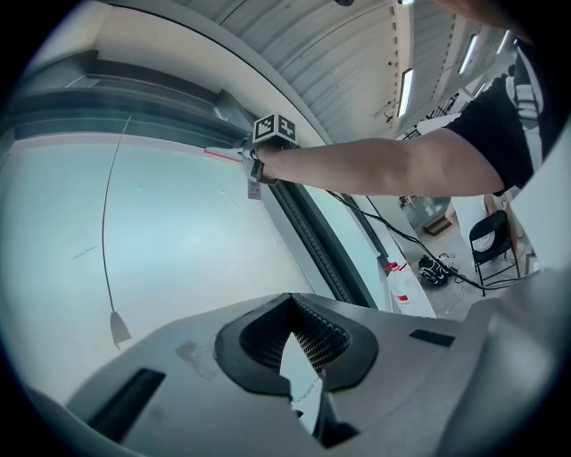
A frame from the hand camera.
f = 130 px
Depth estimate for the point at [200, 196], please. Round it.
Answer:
0.29 meters
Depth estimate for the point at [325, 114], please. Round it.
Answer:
1.59 meters
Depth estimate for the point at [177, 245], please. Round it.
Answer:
0.20 meters
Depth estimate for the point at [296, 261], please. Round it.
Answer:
0.41 meters
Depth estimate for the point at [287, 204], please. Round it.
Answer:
0.42 meters
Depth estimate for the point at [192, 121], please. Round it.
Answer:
0.26 meters
